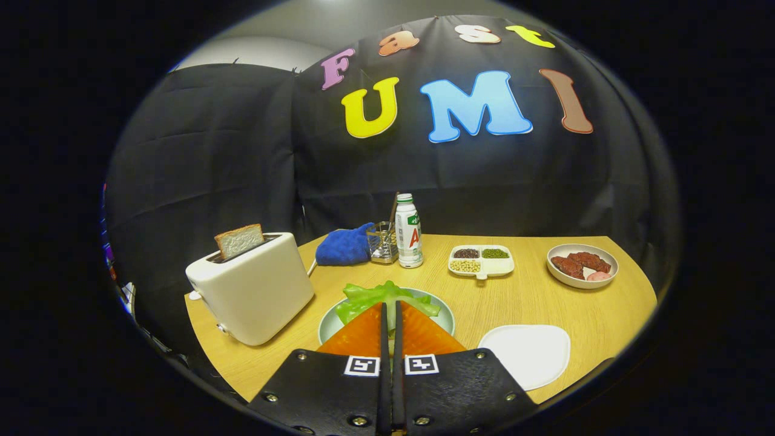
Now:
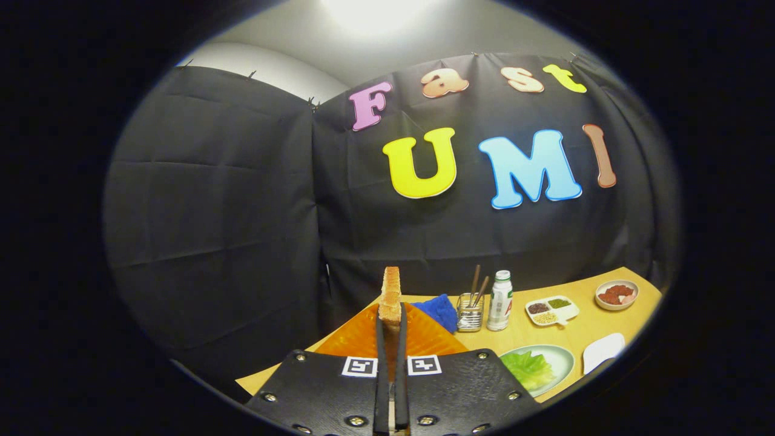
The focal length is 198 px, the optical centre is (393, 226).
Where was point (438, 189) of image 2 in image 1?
[381, 128]
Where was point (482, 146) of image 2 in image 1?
[423, 89]
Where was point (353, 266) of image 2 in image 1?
[318, 202]
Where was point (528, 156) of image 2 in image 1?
[468, 94]
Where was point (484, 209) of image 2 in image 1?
[423, 145]
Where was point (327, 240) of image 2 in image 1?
[301, 182]
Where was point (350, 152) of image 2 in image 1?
[318, 107]
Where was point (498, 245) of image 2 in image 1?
[435, 178]
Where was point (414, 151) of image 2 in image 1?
[364, 99]
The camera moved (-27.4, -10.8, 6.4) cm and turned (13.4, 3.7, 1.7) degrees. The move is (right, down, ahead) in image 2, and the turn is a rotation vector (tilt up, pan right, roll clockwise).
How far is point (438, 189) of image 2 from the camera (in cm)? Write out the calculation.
Same point in image 1: (381, 128)
Lens distortion: too large to triangulate
Estimated depth ≈ 72.5 cm
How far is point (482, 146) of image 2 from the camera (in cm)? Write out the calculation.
Same point in image 1: (423, 89)
Lens distortion: too large to triangulate
Estimated depth ≈ 62.9 cm
